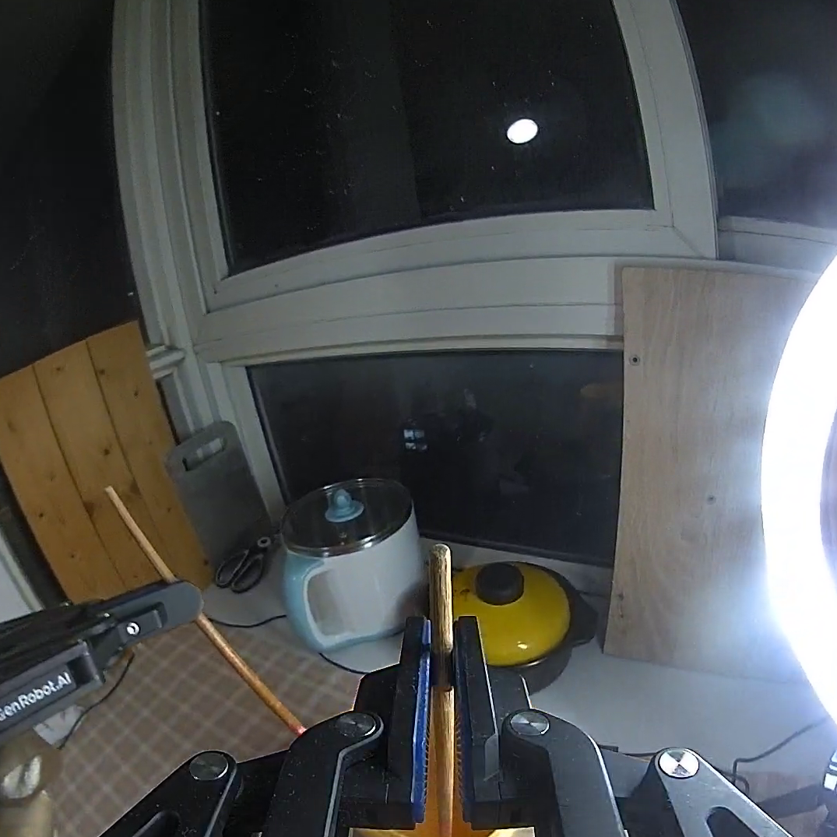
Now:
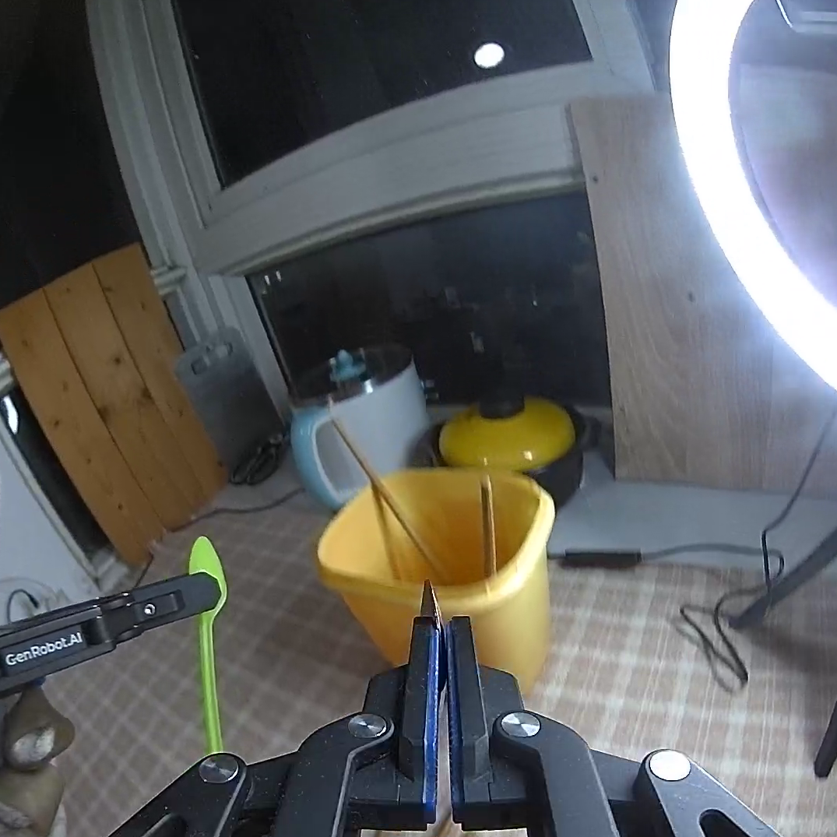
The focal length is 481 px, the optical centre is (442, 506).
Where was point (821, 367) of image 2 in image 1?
[825, 691]
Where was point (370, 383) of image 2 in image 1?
[369, 540]
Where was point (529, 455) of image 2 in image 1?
[523, 646]
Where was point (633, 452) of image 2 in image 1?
[624, 634]
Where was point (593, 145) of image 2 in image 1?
[640, 320]
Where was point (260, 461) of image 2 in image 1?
[247, 565]
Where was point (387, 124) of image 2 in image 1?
[415, 245]
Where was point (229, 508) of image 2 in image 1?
[212, 617]
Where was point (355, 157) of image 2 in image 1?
[375, 276]
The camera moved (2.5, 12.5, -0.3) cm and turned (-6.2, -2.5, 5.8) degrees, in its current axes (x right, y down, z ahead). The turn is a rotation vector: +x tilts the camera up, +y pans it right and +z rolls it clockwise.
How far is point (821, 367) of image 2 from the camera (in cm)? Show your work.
Match in image 1: (825, 691)
Lens distortion: too large to triangulate
Estimated depth ≈ 17.6 cm
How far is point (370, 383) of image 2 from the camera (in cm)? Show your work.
Match in image 1: (369, 540)
Lens distortion: small
With the camera's turn undone = (369, 540) rotated by (6.2, 2.5, -5.8) degrees = (392, 494)
Disparity in y = 494 - 383 = 111 px
Pixels from centre = 494 - 506 = -12 px
Depth = (focal length · move down - pixels from centre · move ahead) / disparity = (481 · 12.5 - (-12) · (-0.3)) / 111 = (6012.5 - 3.6) / 111 = 6008.9 / 111 = 54.1 cm
